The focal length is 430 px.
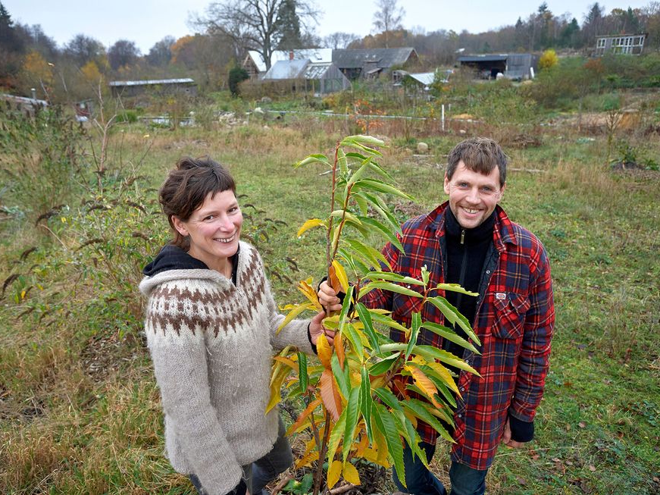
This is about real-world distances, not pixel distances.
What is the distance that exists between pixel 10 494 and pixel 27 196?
4915 millimetres

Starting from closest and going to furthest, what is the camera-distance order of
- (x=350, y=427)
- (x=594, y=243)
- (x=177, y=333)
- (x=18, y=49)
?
(x=350, y=427)
(x=177, y=333)
(x=594, y=243)
(x=18, y=49)

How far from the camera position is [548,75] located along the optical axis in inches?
892

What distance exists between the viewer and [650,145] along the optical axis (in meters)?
10.7

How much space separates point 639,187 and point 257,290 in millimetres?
8654

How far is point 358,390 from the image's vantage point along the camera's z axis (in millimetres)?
1092

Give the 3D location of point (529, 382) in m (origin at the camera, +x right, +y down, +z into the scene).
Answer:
(0.82, 0.55, 1.78)

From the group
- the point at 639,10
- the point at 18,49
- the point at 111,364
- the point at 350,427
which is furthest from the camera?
the point at 639,10

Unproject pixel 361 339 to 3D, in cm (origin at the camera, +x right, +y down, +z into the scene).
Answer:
(9, 27, 124)

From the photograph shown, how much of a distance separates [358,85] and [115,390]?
75.2 ft

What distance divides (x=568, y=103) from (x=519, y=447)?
22.7 metres

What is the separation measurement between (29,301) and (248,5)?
4118 centimetres

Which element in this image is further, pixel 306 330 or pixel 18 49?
pixel 18 49

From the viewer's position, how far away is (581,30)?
5303 cm

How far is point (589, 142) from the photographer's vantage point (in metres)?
12.0

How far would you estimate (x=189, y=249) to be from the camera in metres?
1.52

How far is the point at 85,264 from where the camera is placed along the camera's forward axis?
3453mm

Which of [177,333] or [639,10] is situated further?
[639,10]

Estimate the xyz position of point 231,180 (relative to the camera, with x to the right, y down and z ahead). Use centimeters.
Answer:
(-35, -24, 152)

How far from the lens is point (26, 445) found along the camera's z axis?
7.89 ft

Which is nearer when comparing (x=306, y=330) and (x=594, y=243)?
(x=306, y=330)

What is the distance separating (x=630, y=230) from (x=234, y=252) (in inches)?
258

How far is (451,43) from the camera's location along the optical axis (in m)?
59.4
